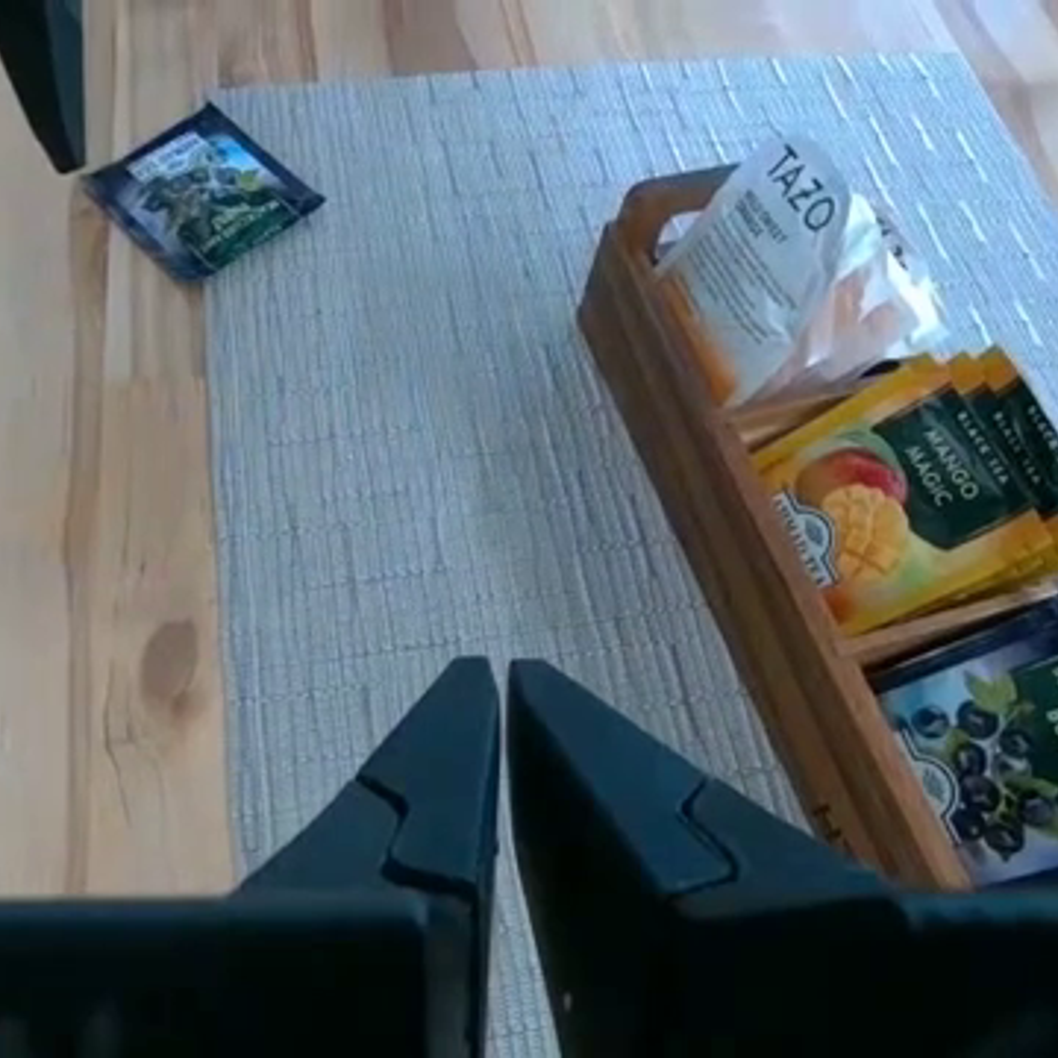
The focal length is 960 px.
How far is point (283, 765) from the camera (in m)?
0.28
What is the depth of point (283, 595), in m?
0.30
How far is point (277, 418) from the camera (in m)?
0.33
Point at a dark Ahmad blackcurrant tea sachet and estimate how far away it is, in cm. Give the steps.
Location: (201, 192)
Edges: (131, 236), (270, 153)
Span in pixels = √((270 − 131)² + (236 − 153)²) = 162 px
Actual span ≈ 6.7 cm
Distance from the camera = focal length × actual span / span in pixels = 960 × 6.7 / 162 = 39.7 cm
